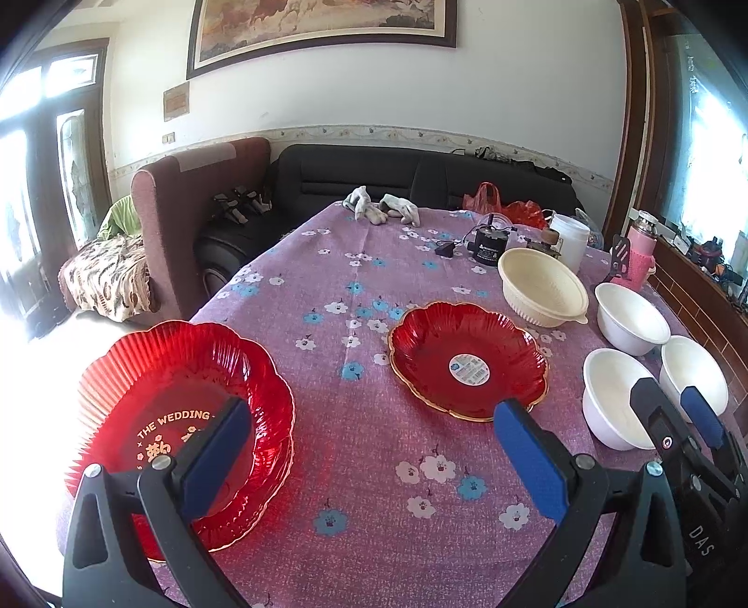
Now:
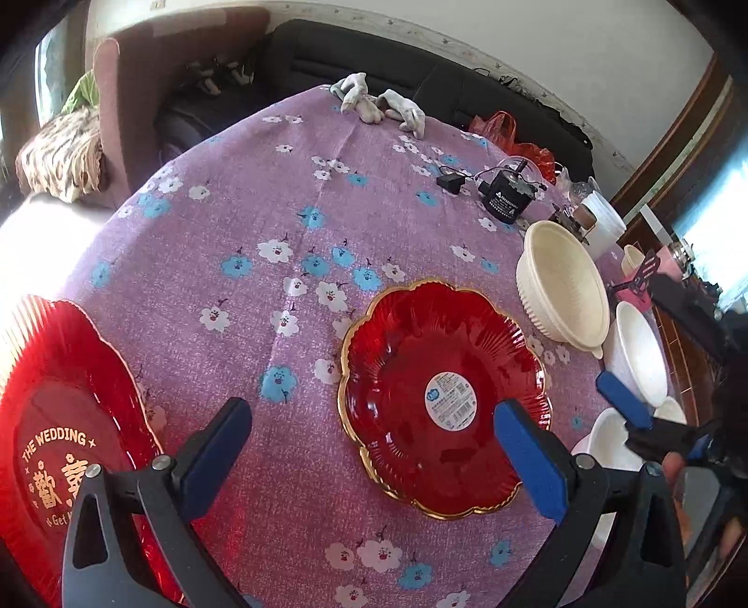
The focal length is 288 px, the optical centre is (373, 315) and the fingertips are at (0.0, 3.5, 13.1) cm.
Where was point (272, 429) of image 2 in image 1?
[352, 394]
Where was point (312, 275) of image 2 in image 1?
[363, 317]
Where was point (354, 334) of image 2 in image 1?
[392, 335]
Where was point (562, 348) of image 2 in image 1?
[557, 331]
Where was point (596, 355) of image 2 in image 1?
[581, 321]
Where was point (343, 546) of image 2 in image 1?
[409, 464]
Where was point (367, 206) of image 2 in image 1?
[389, 276]
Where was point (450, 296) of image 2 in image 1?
[452, 309]
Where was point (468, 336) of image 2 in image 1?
[472, 330]
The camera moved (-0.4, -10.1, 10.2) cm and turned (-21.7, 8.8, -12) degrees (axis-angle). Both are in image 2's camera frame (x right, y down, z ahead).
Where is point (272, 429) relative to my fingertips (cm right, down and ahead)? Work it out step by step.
Match in image 1: (352, 394)
Lens distortion: significant, but it mostly cancels in the depth
With the camera's turn undone = (352, 394) rotated by (21.7, -8.8, 12) degrees = (303, 273)
Shift in y = 273 - 429 = -156 px
Pixels from centre = 273 - 315 = -42 px
Depth = (focal length * move down - pixels from centre * move ahead) / shift = (288 * (-10.1) - (-42) * 10.2) / (-156) = (-2908.8 - (-428.4)) / (-156) = -2480.4 / (-156) = 15.9 cm
Right of the camera: about -6.2 cm
Down from the camera: about 7.0 cm
From the fingertips = (right, down, depth) - fingertips = (-6.2, 7.0, 15.9) - (0.0, 3.5, 13.1) = (-6.2, 3.5, 2.8) cm
Would closing now pinch that exact spot? no
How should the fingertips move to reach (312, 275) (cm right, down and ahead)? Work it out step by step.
Match in image 1: (363, 317)
Lens distortion: small
With the camera's turn undone = (363, 317) rotated by (21.7, -8.8, 12) degrees = (327, 195)
Shift in y = 195 - 275 = -80 px
Pixels from centre = 195 - 315 = -120 px
Depth = (focal length * move down - pixels from centre * move ahead) / shift = (288 * (-10.1) - (-120) * 10.2) / (-80) = (-2908.8 - (-1224)) / (-80) = -1684.8 / (-80) = 21.1 cm
Right of the camera = (x - centre x) * depth / focal length = (312 - 373) * 21.1 / 288 = -4.5 cm
Down from the camera = (y - centre y) * depth / focal length = (275 - 315) * 21.1 / 288 = -2.9 cm
From the fingertips = (right, down, depth) - fingertips = (-4.5, -2.9, 21.1) - (0.0, 3.5, 13.1) = (-4.5, -6.4, 8.0) cm
Would closing now pinch that exact spot? no
